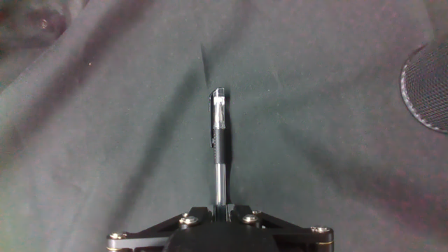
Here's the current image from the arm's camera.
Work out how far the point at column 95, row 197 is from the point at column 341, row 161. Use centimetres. 22.2 cm.
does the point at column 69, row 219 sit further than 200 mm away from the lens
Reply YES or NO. YES.
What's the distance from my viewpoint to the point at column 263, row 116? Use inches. 11.6 in.
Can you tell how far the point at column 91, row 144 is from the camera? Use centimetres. 28.8 cm.
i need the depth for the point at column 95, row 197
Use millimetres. 282 mm.
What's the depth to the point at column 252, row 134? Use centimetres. 29.2 cm.
